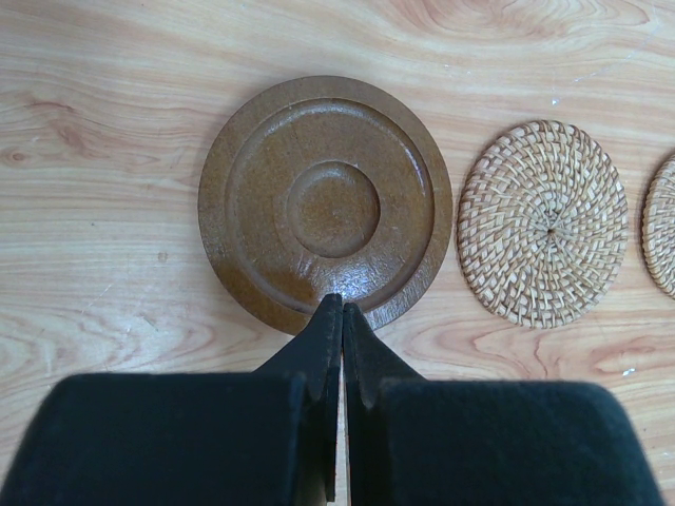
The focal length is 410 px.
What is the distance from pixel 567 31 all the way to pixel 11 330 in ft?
0.940

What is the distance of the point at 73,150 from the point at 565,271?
0.231 meters

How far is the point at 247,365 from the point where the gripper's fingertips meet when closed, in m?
0.056

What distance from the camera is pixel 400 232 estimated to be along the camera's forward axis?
7.22 inches

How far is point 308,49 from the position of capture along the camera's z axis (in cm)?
17.4

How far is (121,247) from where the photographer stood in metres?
0.158

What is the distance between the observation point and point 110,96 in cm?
15.4

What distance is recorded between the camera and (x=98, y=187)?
15.5 centimetres

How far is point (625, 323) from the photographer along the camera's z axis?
23.8 centimetres

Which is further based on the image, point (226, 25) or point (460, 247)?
point (460, 247)

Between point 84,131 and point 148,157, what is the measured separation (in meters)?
0.023

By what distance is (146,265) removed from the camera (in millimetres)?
161

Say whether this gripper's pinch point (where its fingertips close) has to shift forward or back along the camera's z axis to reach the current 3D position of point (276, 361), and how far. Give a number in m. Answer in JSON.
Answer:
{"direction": "back", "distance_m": 0.062}

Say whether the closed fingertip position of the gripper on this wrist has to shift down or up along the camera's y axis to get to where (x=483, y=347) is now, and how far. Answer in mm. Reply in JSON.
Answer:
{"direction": "down", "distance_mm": 28}

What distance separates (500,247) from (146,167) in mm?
163

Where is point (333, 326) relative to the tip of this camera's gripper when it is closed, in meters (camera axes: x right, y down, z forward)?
(-0.002, 0.000, -0.037)

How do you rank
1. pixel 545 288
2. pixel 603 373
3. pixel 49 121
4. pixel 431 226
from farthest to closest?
pixel 603 373 → pixel 545 288 → pixel 431 226 → pixel 49 121

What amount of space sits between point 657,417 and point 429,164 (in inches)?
8.66

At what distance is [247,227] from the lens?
0.539 feet

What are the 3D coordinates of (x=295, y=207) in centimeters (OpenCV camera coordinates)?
(-2.0, -2.1, 17.1)

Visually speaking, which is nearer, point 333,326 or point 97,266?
point 333,326

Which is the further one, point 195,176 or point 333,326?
point 195,176

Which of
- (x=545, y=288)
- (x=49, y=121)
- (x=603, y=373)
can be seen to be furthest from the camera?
(x=603, y=373)

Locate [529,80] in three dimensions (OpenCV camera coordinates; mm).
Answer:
(94, -90, 207)

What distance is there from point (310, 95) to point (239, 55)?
0.034 meters

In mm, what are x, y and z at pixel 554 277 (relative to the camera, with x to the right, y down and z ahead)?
(110, 11, 214)

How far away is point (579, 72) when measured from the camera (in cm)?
21.6
